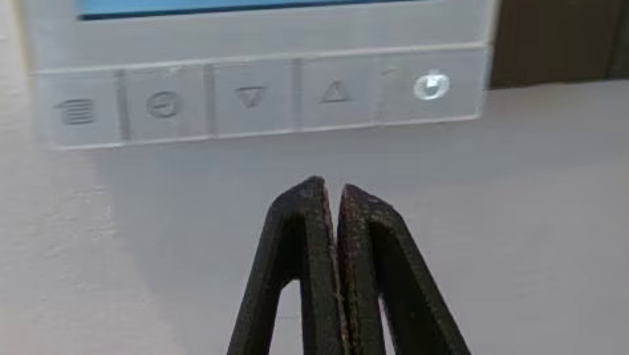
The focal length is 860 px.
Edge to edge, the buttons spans 14 mm.
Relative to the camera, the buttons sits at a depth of 155 mm.
